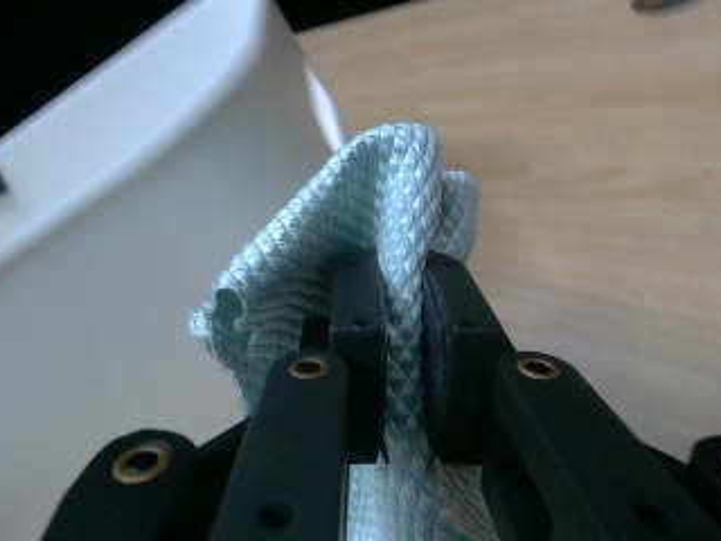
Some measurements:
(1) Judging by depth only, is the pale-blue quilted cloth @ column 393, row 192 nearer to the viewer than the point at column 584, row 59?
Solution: Yes.
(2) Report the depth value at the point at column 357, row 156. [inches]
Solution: Approx. 4.0 in.
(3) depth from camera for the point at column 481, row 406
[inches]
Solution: Approx. 3.1 in.
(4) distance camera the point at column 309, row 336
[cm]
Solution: Approx. 9.0 cm.
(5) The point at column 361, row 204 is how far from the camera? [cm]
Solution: Approx. 10.6 cm.
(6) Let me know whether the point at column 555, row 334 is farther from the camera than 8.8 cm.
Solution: Yes.
